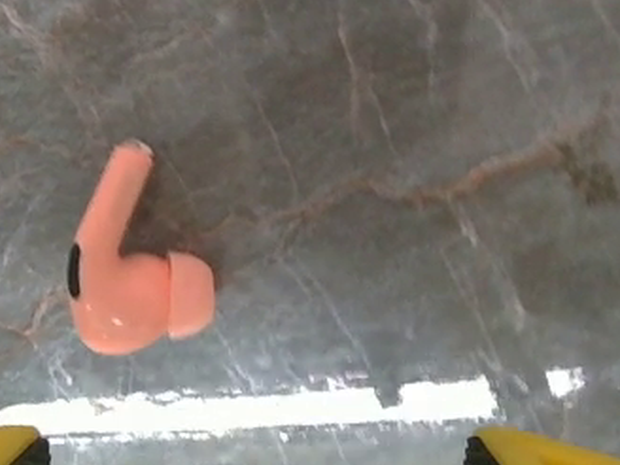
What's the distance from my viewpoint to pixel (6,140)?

About 0.115 m from the camera.

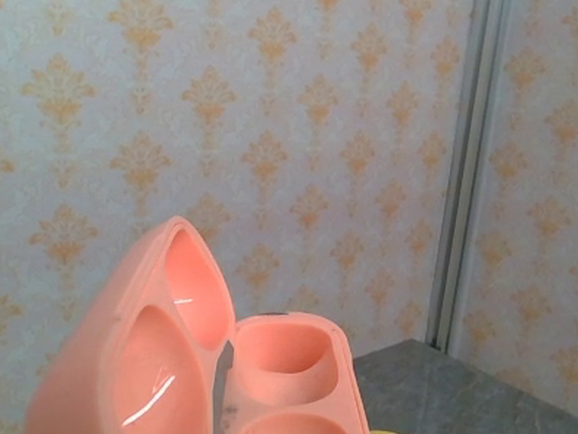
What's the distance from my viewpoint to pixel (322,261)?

About 0.718 m from the camera.

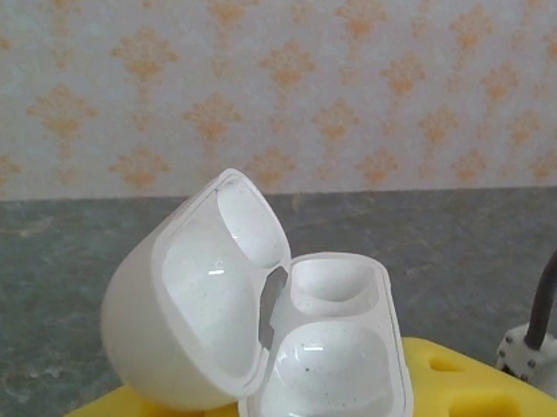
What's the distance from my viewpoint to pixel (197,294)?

About 0.068 m from the camera.

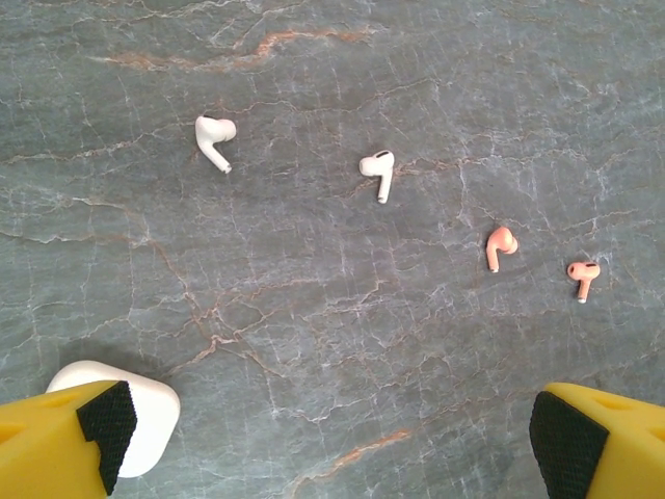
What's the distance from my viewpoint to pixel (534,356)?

About 0.302 m from the camera.

